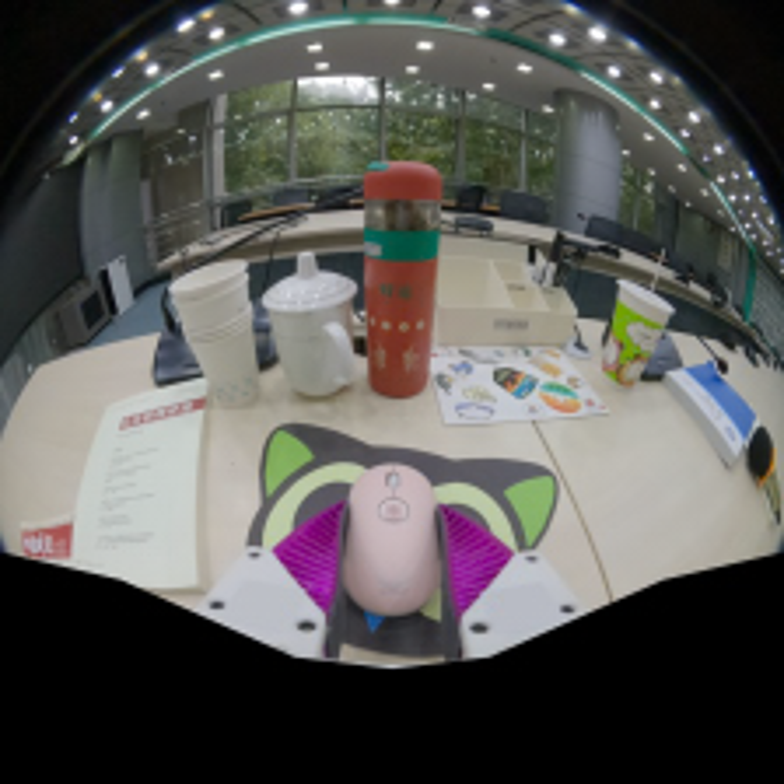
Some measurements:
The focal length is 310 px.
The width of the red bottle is 59 millimetres.
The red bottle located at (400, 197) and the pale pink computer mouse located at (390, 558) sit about 233 millimetres from each other.
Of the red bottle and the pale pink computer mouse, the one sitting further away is the red bottle.
